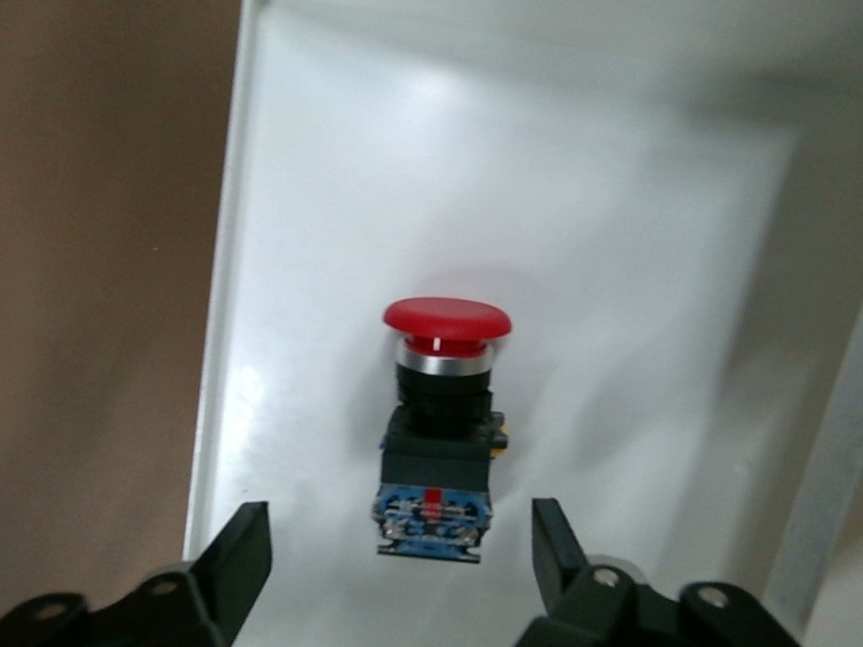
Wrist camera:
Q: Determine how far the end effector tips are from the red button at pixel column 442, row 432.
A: 0.030 meters
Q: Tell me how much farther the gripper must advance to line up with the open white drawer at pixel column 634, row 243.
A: 0.042 meters
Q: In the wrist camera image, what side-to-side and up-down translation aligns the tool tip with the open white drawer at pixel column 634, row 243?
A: right by 0.086 meters / up by 0.086 meters
